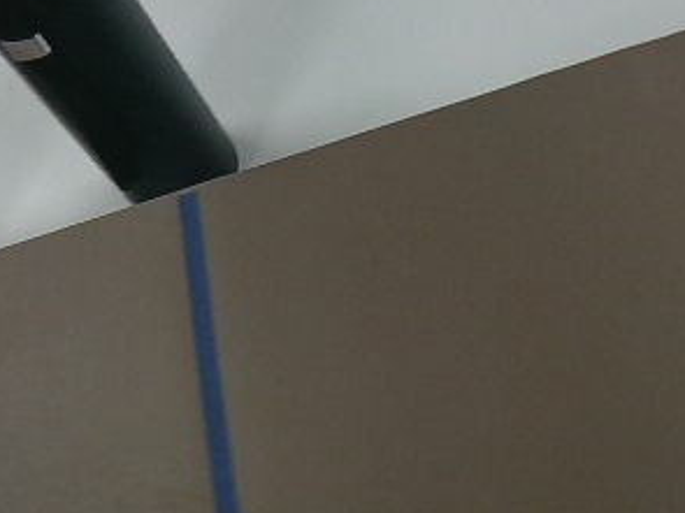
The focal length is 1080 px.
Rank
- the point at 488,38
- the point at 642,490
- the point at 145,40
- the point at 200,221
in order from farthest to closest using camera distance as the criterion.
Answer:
1. the point at 488,38
2. the point at 145,40
3. the point at 200,221
4. the point at 642,490

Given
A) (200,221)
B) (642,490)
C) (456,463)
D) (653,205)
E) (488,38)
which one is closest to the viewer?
(642,490)

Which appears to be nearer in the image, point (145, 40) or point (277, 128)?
point (145, 40)

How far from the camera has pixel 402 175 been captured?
0.481m

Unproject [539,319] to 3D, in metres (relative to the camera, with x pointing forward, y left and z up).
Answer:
(0.423, -0.078, -0.025)

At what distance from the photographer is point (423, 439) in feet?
1.350

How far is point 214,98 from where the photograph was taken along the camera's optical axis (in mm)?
687

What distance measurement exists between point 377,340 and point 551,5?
29.3 centimetres

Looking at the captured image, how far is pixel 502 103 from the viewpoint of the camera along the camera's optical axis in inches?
19.07

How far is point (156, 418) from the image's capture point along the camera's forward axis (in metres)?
0.454

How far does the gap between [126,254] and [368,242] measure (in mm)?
116

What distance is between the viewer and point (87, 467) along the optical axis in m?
0.452

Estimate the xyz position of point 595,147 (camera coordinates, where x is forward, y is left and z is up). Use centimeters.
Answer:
(45.7, -10.6, 4.6)

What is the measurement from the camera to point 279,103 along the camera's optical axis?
26.39 inches

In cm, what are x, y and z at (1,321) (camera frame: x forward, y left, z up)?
(50.7, 15.7, -3.1)

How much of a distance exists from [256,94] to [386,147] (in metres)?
0.207

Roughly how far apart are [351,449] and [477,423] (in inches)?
1.99

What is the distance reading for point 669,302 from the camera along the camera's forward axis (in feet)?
1.344

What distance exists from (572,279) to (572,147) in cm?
6.5

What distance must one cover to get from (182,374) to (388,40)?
0.291 metres

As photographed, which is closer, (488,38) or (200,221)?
(200,221)

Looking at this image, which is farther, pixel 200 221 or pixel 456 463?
pixel 200 221

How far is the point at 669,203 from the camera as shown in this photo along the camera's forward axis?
432 millimetres
